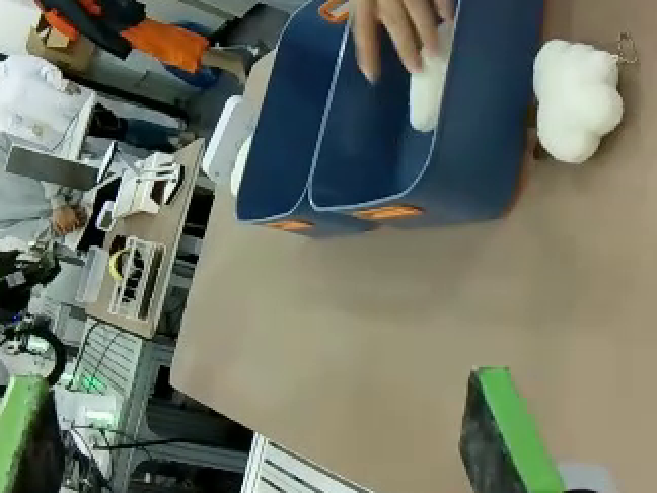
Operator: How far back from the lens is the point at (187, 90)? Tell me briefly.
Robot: The distance between the lens and the point at (187, 90) is 483 cm.
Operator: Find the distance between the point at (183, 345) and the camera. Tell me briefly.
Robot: The point at (183, 345) lies at roughly 124 cm from the camera.
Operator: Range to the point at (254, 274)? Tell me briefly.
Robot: The point at (254, 274) has a depth from the camera of 104 cm.
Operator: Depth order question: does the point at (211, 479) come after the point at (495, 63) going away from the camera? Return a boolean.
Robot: True
